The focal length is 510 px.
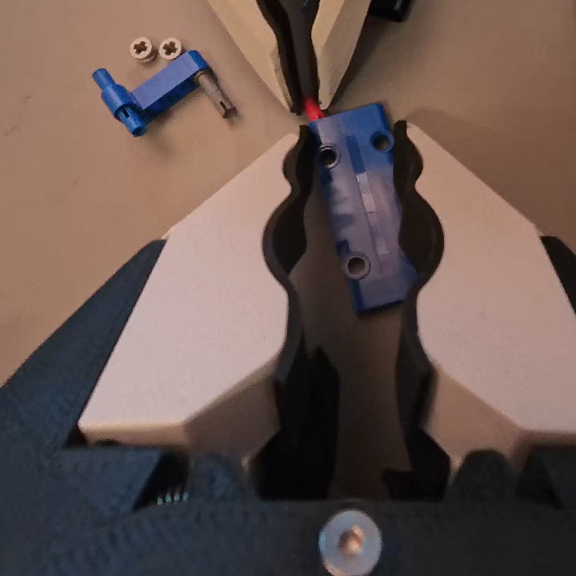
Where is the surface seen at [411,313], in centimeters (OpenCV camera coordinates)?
(2.0, 0.3, 7.9)

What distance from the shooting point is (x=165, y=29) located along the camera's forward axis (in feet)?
0.530

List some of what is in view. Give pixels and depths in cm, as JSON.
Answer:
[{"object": "grey pin", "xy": [218, 95], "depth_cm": 15.0}, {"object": "red pin", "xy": [312, 107], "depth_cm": 14.5}]

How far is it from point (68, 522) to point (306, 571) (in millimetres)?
27

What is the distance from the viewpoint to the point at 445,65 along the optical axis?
0.461 ft

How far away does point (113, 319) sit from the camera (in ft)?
0.277

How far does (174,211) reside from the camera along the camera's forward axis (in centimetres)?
15.8

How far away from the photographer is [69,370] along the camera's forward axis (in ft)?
0.257

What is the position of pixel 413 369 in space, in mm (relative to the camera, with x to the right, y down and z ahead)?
(19, 11, 74)

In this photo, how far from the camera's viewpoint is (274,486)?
0.148m

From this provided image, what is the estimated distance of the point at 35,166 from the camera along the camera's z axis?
6.67 inches

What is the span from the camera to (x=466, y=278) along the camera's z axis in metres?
0.083
